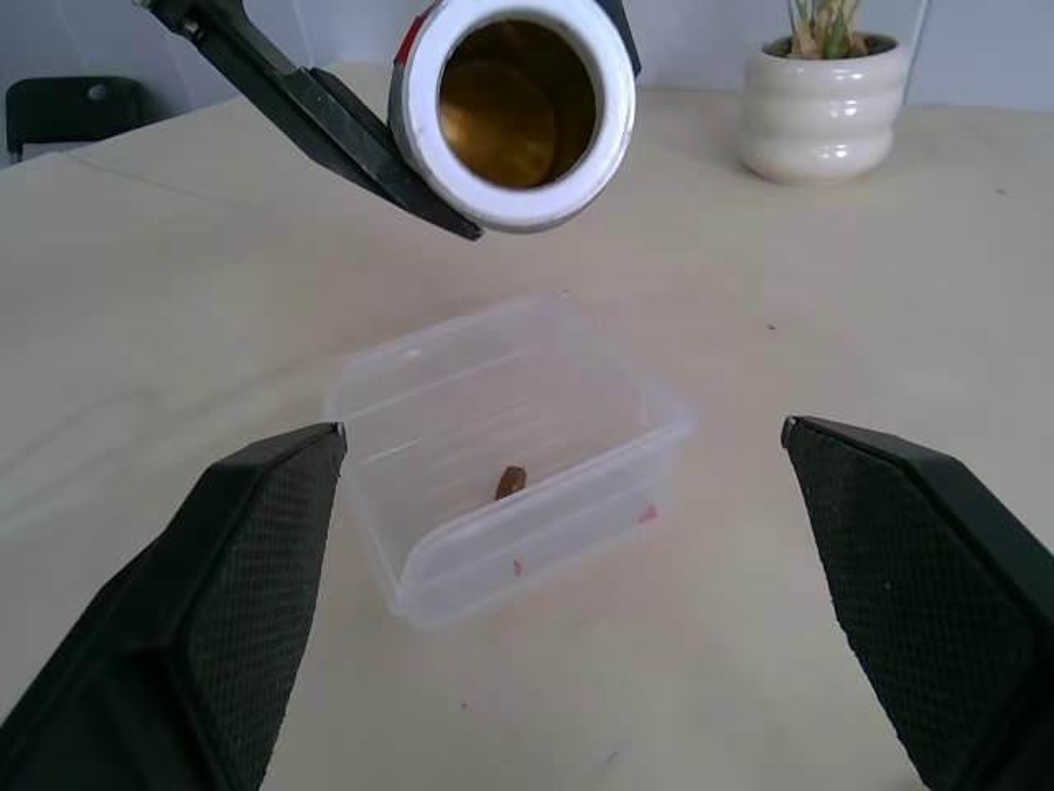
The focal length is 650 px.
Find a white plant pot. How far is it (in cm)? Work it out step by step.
Position in the image: (820, 106)
Edge pixels: (741, 108), (900, 108)
Size in pixels = 900 - 741 = 159 px
Physical size ≈ 9.7 cm
Depth = focal length × physical size / size in pixels = 650 × 9.7 / 159 = 39.7 cm
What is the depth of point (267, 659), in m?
0.071
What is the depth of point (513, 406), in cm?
27.5
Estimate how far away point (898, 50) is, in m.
0.391
